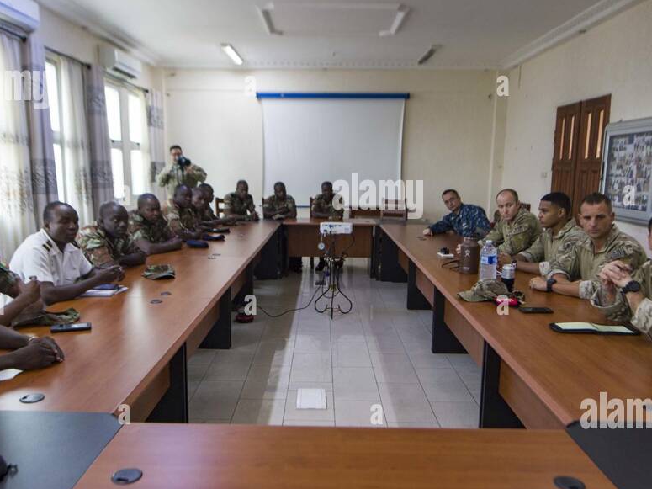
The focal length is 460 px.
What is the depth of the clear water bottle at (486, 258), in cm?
277.1
